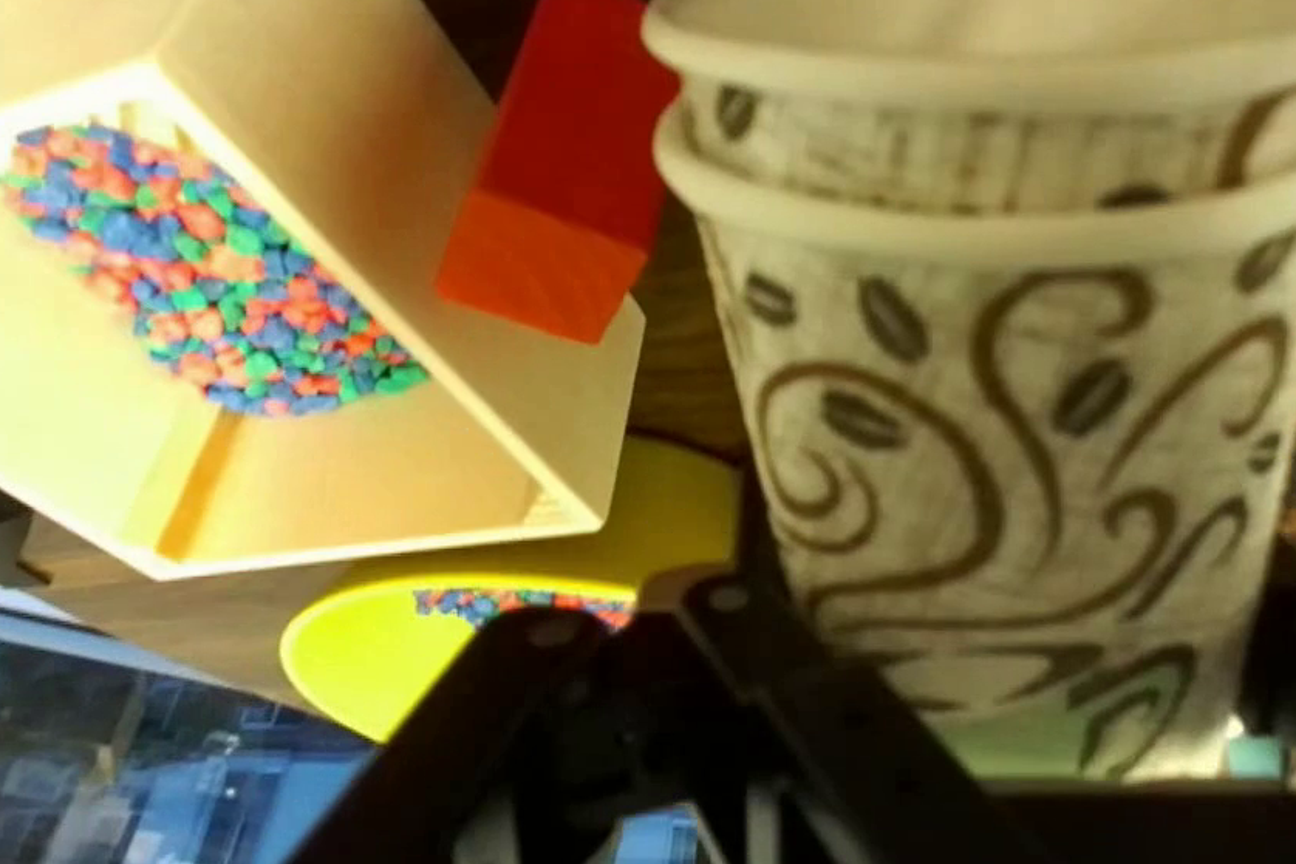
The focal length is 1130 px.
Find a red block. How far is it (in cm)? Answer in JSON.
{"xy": [548, 251], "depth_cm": 17.8}
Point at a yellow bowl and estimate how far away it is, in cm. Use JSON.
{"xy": [376, 637], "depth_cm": 34.8}
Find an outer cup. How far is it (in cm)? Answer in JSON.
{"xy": [1023, 374], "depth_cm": 10.0}
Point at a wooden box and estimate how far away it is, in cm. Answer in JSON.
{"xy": [211, 14], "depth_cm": 16.6}
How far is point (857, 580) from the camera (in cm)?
12.0
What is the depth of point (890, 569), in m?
0.117
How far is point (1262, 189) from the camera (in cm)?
9.2
